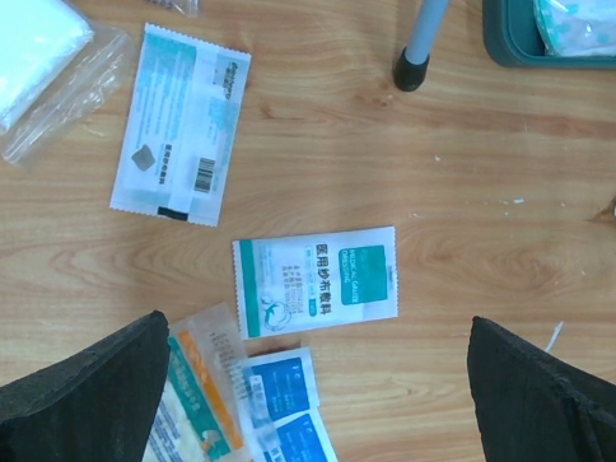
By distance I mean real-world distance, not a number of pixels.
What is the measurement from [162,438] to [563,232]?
0.305 metres

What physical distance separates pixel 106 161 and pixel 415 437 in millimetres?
263

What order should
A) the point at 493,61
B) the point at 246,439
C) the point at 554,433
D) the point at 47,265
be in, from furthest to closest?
the point at 493,61, the point at 246,439, the point at 47,265, the point at 554,433

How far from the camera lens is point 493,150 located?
14.79 inches

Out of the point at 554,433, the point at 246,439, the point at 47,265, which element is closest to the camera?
the point at 554,433

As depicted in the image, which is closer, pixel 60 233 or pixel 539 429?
pixel 539 429

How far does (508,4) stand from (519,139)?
0.286 feet

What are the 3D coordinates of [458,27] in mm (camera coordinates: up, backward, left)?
(133, -365, -99)

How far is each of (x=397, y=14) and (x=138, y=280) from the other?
22.8 cm

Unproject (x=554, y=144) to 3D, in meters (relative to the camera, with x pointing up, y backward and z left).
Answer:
(0.061, -0.390, -0.175)

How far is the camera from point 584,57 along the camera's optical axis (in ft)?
1.187

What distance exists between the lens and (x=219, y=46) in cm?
32.0

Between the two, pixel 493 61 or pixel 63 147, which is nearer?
pixel 63 147

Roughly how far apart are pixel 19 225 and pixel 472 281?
28.0cm

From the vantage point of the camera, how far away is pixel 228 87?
322 millimetres

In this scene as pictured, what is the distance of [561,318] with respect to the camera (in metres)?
0.397

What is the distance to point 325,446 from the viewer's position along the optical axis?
0.346 m

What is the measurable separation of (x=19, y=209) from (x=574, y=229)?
14.27 inches

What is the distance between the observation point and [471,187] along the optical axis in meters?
0.372

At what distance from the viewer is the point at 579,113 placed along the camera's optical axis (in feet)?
1.296

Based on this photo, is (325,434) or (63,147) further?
(325,434)

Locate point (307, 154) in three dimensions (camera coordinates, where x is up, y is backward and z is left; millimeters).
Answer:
(46, -338, 0)

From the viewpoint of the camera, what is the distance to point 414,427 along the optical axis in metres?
0.365
